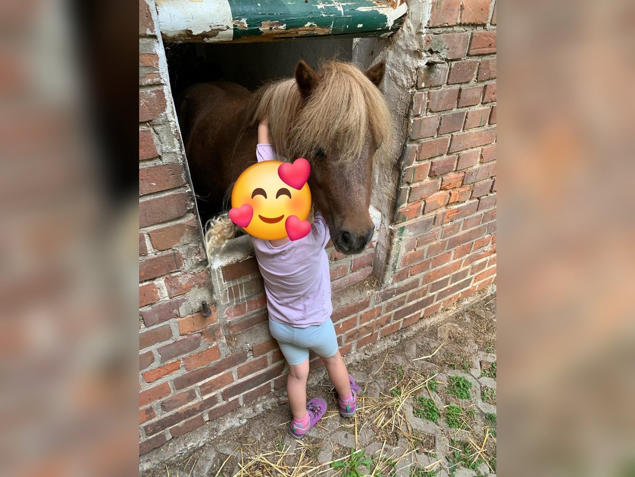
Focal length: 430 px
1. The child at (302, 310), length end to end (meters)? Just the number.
0.94
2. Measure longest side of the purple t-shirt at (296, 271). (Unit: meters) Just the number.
0.54
